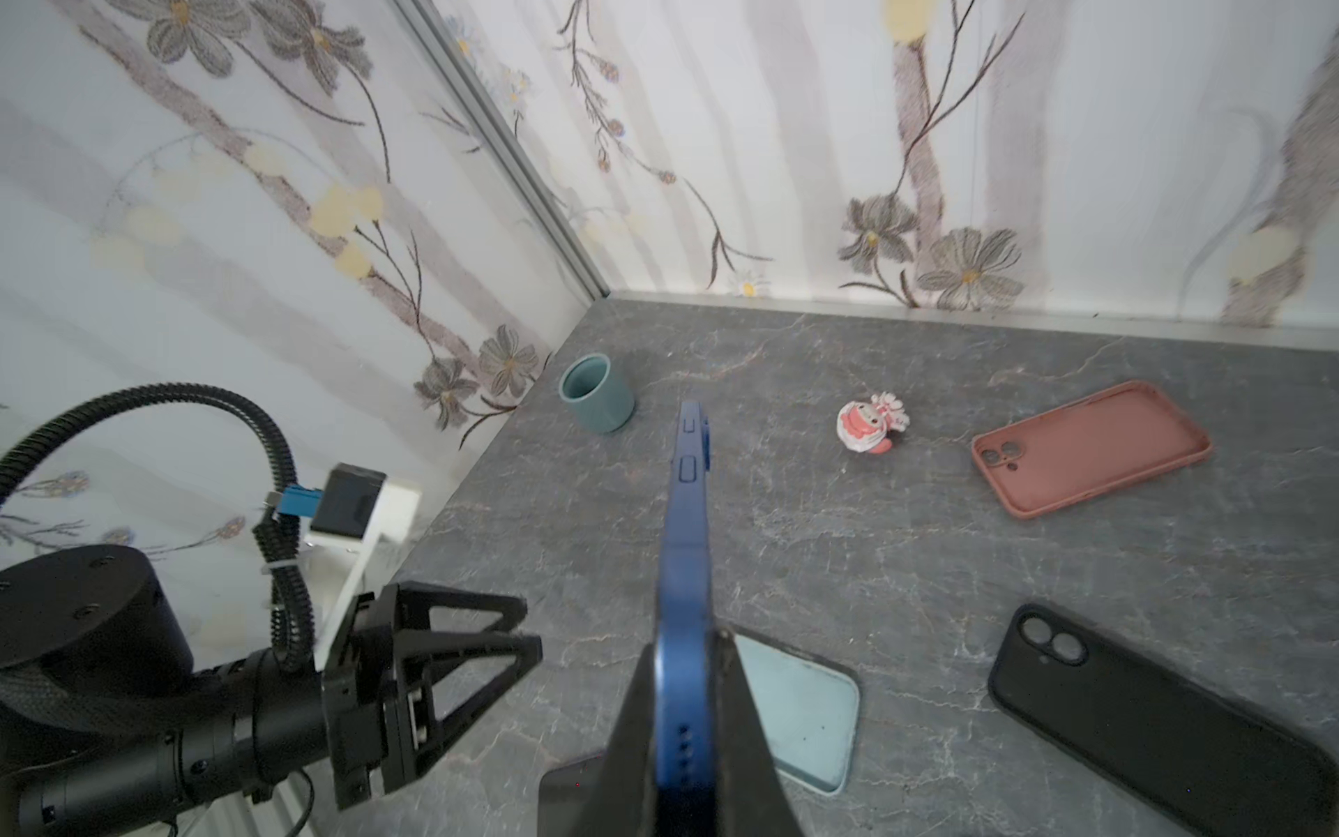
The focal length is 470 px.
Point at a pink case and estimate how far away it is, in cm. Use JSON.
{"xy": [1090, 461], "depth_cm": 38.6}
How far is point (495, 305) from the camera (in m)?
0.75
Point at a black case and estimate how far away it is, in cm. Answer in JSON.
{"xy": [1151, 717], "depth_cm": 29.1}
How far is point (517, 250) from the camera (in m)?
0.76
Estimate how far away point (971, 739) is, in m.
0.32
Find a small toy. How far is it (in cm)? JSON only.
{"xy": [869, 424], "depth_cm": 44.5}
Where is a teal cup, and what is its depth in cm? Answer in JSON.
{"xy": [598, 395], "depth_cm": 58.4}
